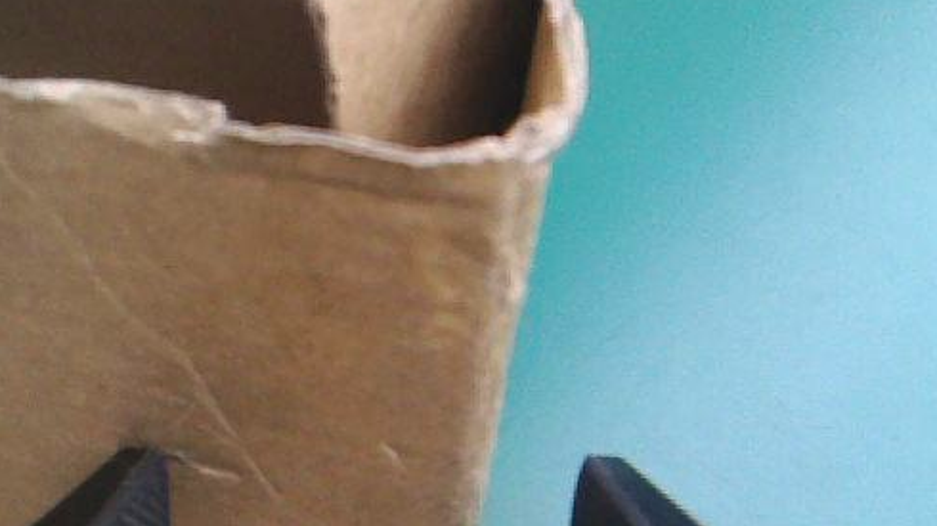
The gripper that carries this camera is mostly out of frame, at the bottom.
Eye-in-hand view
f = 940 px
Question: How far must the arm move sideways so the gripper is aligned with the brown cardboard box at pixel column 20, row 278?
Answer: left: 0.039 m

